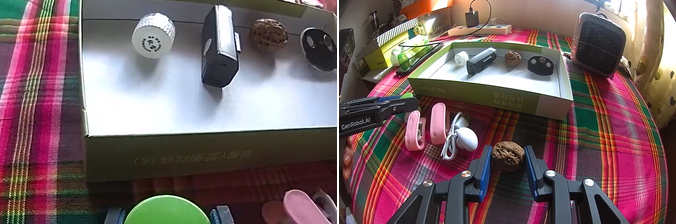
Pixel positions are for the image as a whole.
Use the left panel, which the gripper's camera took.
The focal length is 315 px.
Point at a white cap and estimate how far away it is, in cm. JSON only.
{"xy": [152, 36], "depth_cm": 19.6}
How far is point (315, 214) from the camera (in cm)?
13.3
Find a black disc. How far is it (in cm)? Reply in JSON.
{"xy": [319, 47], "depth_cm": 24.6}
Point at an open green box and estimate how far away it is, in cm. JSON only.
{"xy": [219, 153], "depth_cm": 14.6}
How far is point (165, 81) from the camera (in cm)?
20.0
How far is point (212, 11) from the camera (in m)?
0.223
